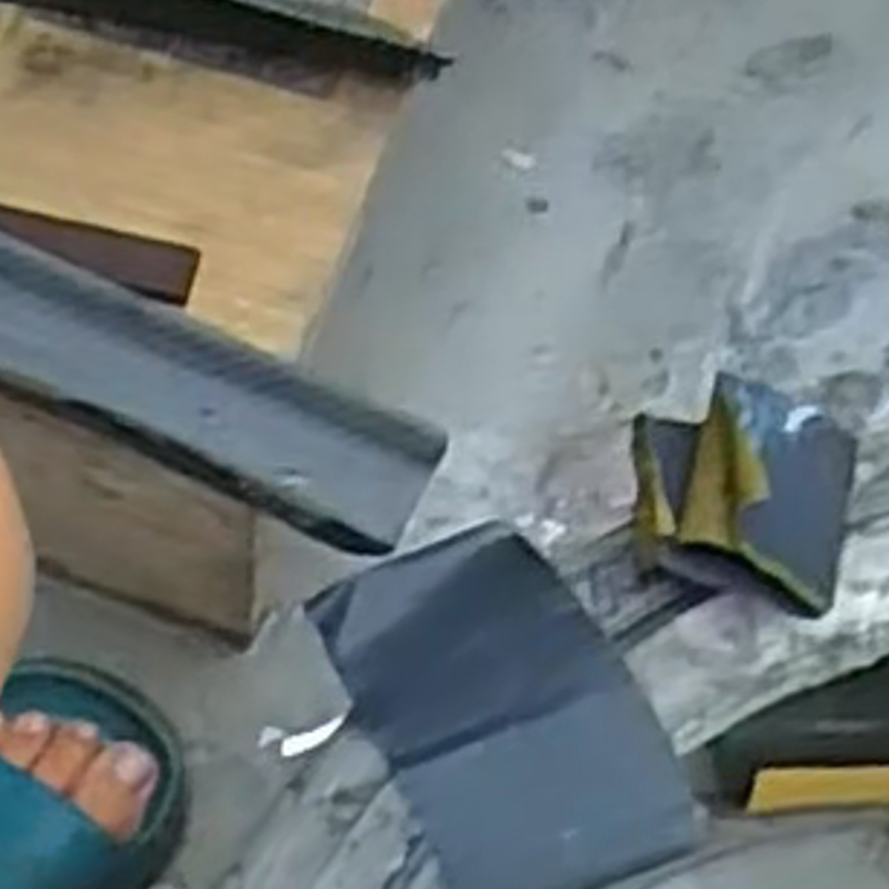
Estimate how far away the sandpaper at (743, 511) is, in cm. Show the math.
Endpoints: (743, 378), (743, 590)
Real size ≈ 6.1 cm
Size in pixels = 590 - 378 = 212 px
Focal length ≈ 1860 px
Depth = focal length * real size / size in pixels = 1860 * 6.1 / 212 = 53.5 cm
